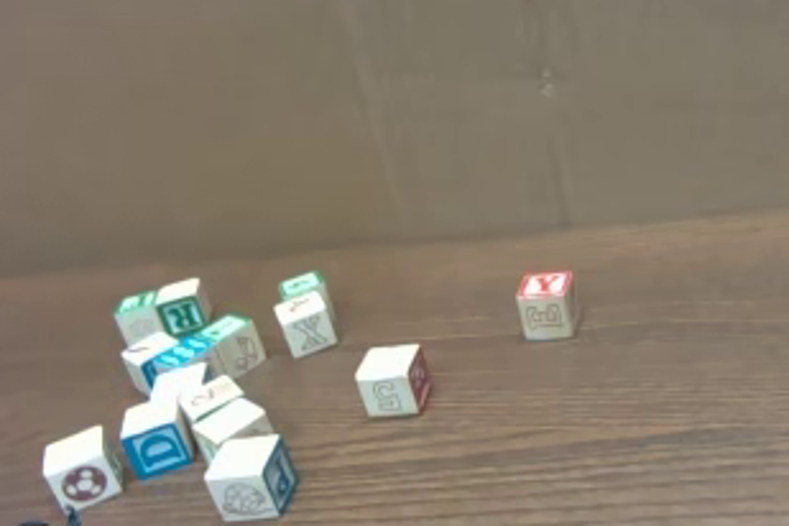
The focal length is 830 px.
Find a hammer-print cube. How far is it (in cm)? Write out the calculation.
Position in the image: (547, 297)
Endpoints: (547, 274), (547, 338)
Size in the image = 338 - 274 = 64 px
Actual size ≈ 3.9 cm
Distance from the camera = focal length * actual size / size in the image = 830 * 3.9 / 64 = 50.6 cm
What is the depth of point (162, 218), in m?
0.780
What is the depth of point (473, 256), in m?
0.642
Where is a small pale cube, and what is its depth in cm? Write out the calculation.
Position in the image: (251, 478)
Endpoints: (208, 482), (294, 474)
Size in the image = sqrt((294 - 208)^2 + (482 - 474)^2) = 86 px
Actual size ≈ 4.1 cm
Distance from the camera = focal length * actual size / size in the image = 830 * 4.1 / 86 = 39.6 cm
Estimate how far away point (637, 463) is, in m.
0.386
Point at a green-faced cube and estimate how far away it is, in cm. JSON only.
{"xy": [185, 307], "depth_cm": 61.3}
